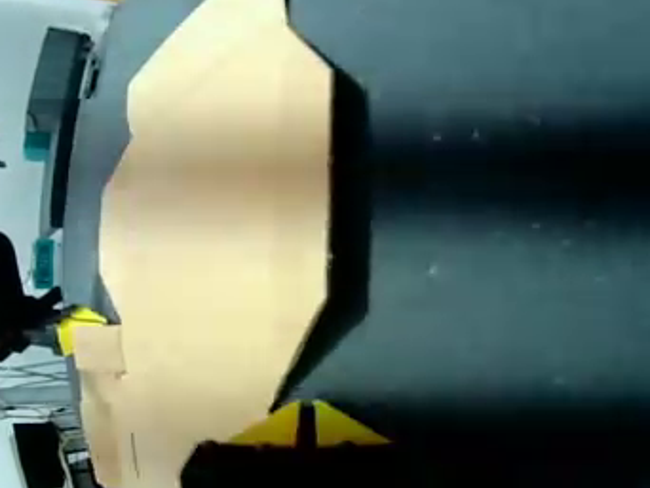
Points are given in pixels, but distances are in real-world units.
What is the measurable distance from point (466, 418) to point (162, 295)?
173 mm

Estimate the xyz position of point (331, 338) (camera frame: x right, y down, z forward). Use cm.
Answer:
(0.2, 2.7, 11.1)

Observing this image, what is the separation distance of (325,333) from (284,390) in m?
0.029

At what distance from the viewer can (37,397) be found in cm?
136.5

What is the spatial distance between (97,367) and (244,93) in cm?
23.6

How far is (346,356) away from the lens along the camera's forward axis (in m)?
0.106

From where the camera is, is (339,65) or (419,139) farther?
(339,65)

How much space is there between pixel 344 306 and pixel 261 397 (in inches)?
2.00

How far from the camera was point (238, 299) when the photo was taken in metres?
0.144

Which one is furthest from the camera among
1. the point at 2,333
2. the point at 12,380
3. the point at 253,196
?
the point at 12,380

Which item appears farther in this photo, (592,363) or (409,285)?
(409,285)

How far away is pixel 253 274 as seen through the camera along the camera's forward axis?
0.449ft

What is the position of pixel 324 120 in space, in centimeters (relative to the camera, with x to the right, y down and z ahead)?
(0.0, -3.6, 11.1)

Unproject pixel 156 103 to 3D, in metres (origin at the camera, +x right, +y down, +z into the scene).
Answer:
(-0.108, -0.093, 0.232)

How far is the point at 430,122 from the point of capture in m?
0.090

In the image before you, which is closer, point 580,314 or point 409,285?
point 580,314

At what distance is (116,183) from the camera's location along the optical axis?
285 mm

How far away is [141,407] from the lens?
235 mm

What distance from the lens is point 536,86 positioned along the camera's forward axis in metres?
0.070

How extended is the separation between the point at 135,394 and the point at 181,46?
0.234m

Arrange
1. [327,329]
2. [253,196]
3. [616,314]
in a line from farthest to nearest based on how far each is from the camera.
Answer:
1. [253,196]
2. [327,329]
3. [616,314]

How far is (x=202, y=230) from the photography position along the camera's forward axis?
16.9 cm

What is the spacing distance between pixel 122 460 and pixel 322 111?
34.1cm
